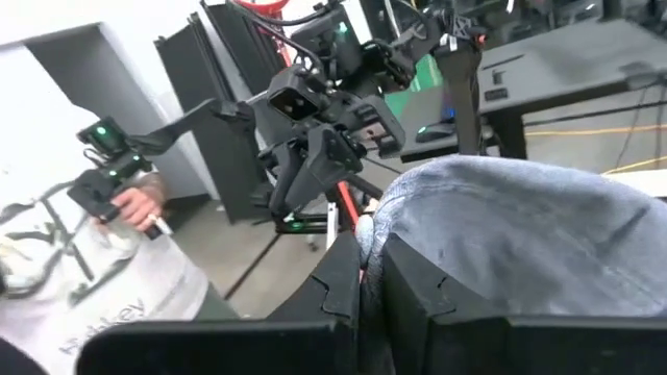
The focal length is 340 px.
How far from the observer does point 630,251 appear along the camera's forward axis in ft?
0.42

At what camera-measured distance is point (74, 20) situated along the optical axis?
319.3 centimetres

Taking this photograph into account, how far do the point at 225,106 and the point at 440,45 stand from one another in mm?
703

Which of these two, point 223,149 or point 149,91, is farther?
point 149,91

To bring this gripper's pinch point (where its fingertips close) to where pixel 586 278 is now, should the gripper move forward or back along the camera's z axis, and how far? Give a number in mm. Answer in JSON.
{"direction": "forward", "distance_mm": 22}

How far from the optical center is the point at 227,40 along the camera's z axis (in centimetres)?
286.8

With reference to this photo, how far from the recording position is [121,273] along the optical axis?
32.59 inches

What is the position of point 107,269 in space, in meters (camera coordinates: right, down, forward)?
(-0.561, 0.199, 0.807)

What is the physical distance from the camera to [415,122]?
1.29 m

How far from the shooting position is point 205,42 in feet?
9.71

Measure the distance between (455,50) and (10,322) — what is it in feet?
3.42

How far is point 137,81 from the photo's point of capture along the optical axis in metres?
3.74

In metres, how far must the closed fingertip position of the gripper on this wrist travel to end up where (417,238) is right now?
0.02

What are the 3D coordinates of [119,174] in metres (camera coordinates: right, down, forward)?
(-0.489, -0.029, 0.741)

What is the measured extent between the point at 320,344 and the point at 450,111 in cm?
128.4

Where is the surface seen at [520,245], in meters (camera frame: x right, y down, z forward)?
(0.071, 0.023, 0.132)

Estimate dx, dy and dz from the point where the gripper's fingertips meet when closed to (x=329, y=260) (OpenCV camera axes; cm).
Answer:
(-1.3, -0.1, -2.7)

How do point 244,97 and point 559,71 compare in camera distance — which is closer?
point 559,71

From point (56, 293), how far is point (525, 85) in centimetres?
131.6

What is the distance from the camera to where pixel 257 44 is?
9.730 feet

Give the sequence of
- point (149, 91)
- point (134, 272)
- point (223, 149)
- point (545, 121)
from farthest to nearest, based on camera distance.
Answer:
point (149, 91)
point (223, 149)
point (545, 121)
point (134, 272)

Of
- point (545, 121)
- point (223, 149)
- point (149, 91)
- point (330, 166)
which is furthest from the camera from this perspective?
point (149, 91)

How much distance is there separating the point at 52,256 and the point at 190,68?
2764mm

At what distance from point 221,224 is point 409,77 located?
12.119ft

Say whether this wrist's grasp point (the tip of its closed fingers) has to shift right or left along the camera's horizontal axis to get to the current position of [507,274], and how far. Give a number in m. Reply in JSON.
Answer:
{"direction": "right", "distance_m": 0.056}

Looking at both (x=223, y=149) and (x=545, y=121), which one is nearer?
(x=545, y=121)

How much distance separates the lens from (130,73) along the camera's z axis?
12.084ft
